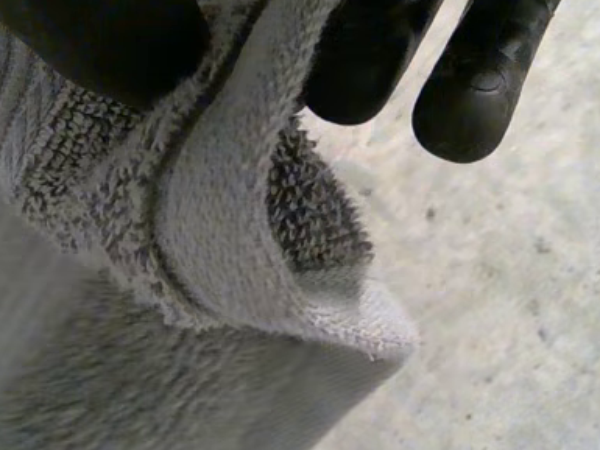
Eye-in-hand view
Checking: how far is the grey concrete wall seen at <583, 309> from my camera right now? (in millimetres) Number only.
592
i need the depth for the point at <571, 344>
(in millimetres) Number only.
585
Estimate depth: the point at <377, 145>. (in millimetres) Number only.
596
